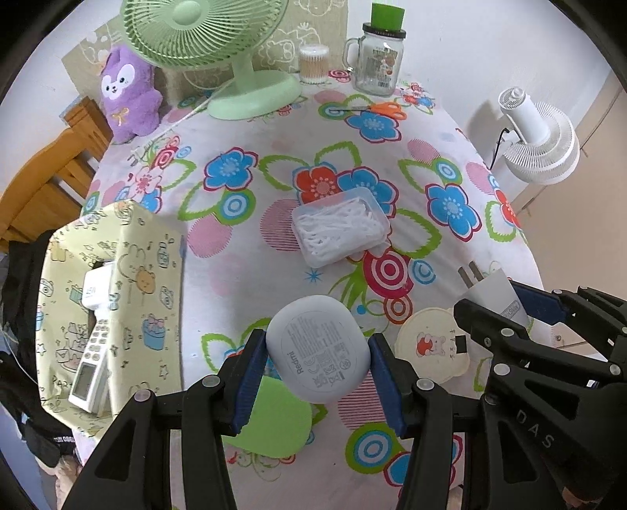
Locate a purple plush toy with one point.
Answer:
(127, 94)

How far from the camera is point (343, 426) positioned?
18.4cm

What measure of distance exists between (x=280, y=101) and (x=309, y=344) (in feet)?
1.273

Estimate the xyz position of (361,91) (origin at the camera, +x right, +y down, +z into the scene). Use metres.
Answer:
(0.084, -0.337, 0.344)

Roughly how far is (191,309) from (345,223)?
178 millimetres

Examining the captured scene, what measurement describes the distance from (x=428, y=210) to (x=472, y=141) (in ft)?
2.262

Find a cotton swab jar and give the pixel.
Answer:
[314, 63]

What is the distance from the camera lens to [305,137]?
0.974 ft

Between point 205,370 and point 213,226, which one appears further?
point 213,226

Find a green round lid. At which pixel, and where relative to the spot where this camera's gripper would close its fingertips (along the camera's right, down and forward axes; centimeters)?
(274, 426), offset (-3.4, 9.3, 4.1)

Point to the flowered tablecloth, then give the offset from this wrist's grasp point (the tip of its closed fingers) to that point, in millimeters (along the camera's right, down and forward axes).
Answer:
(243, 275), offset (-72, -34, 100)

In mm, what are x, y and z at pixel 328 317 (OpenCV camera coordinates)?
(6, 20, 108)

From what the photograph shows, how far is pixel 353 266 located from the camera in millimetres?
234

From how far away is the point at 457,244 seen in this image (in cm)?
24.2

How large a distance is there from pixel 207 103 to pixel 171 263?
0.356m

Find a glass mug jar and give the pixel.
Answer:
[378, 59]

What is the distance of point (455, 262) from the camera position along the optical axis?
23.5cm

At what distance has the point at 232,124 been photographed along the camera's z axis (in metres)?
0.314

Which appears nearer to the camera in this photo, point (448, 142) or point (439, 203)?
point (439, 203)

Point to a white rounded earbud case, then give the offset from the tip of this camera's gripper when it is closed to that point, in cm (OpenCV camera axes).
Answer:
(318, 349), offset (0.1, -0.1, -2.6)

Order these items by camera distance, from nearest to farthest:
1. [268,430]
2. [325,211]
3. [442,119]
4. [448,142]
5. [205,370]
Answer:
[268,430]
[205,370]
[325,211]
[448,142]
[442,119]

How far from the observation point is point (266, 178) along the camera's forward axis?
267mm

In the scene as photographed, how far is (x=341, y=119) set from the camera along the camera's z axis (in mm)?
313
